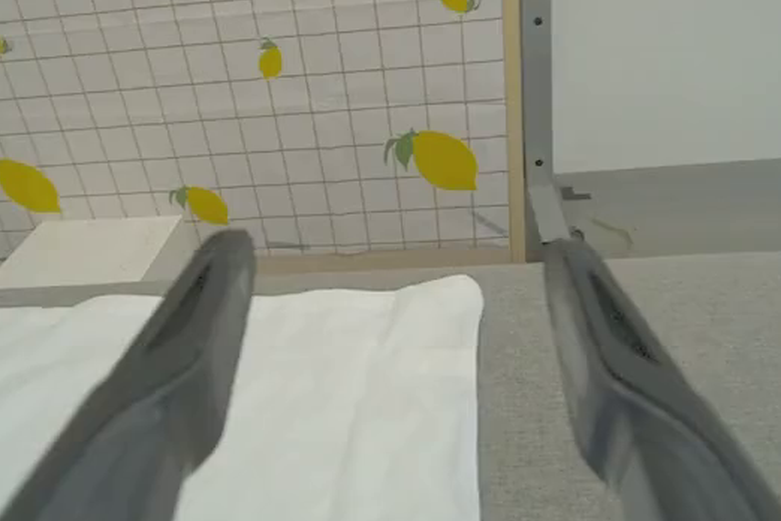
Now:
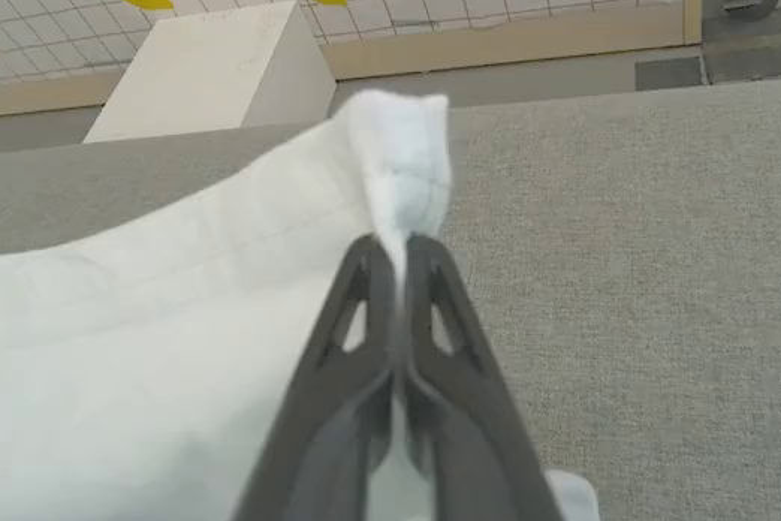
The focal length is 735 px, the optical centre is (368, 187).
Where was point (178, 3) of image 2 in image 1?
[67, 208]
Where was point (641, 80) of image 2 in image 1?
hidden
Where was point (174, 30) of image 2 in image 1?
[58, 232]
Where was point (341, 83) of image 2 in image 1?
hidden
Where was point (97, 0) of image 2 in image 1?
out of view
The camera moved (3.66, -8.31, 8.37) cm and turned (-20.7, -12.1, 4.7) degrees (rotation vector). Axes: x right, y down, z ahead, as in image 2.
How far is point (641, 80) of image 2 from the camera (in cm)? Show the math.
In image 1: hidden, so can't triangulate
Depth ~ 82.9 cm
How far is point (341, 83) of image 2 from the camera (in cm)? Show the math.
In image 1: hidden, so can't triangulate
Depth ~ 101.4 cm
